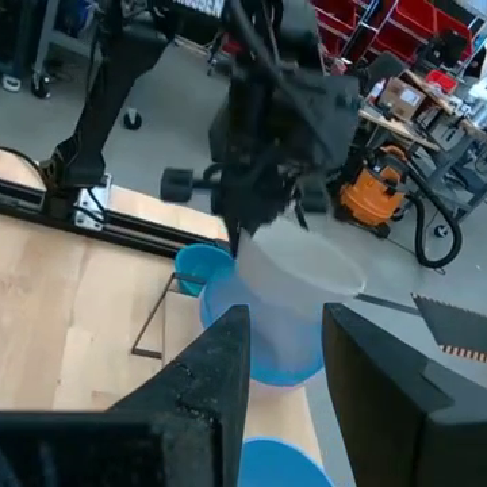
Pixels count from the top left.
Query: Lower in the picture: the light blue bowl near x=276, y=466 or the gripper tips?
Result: the light blue bowl near x=276, y=466
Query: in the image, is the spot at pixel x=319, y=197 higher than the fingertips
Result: yes
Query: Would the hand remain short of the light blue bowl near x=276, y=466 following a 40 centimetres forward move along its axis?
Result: no
